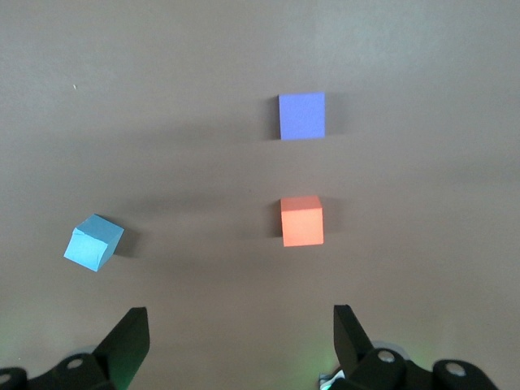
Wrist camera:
If the blue block at column 96, row 236 were slid straight toward the orange block at column 302, row 213, would it move left or right across the image? right
Making a two-panel strip of the orange block at column 302, row 213 and the blue block at column 96, row 236 arranged as they are in the photo, which panel goes on the left, the blue block at column 96, row 236 or the orange block at column 302, row 213? the blue block
